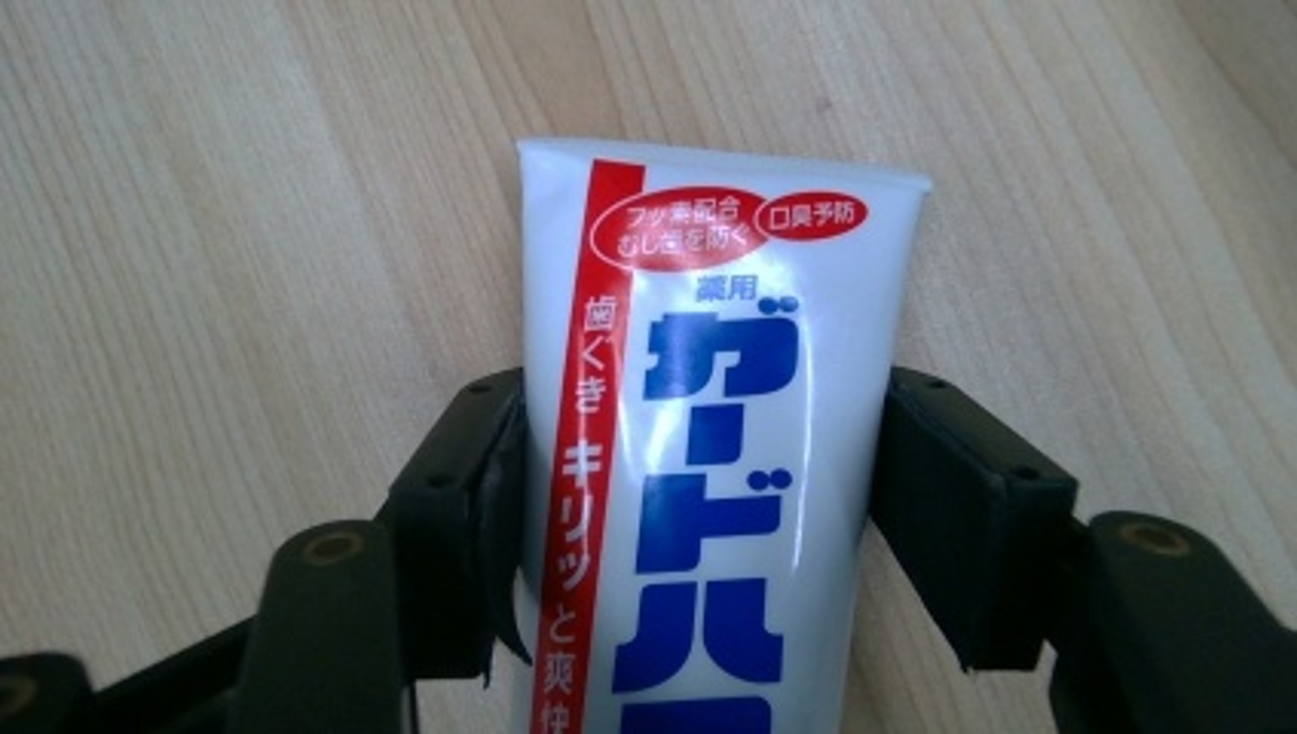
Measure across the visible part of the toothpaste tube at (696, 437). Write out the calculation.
Physical size ≈ 4.2 cm
Opposite edges: (534, 437), (874, 439)
Apparent size = sqrt((874 - 534)^2 + (439 - 437)^2) = 340 px
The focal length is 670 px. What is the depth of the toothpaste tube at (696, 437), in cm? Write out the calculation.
Depth = focal length * physical size / apparent size = 670 * 4.2 / 340 = 8.3 cm
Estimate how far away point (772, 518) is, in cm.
8.3
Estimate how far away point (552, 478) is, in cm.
7.8
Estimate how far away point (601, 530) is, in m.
0.082
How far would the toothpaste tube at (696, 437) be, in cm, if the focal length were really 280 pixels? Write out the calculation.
Depth = focal length * physical size / apparent size = 280 * 4.2 / 340 = 3.5 cm
